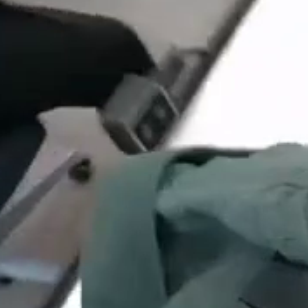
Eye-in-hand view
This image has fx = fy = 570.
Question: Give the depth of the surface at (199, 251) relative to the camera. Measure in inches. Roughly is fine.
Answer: 4 in.

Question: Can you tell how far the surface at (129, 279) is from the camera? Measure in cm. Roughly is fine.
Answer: 12 cm.

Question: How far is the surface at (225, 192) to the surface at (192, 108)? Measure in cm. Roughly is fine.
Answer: 36 cm.

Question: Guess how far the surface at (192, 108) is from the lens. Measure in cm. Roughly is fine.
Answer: 47 cm.

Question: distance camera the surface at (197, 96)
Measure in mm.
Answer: 473 mm.

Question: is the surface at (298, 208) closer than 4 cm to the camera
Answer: No.

